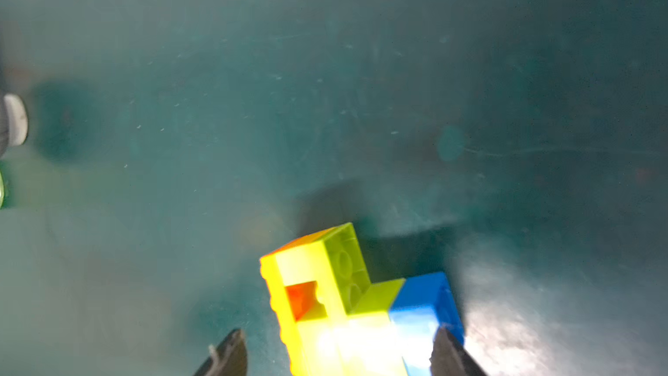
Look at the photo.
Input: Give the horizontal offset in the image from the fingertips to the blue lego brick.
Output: My estimate is 0.032 meters right.
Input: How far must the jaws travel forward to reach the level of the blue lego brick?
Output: Looks like 0.015 meters.
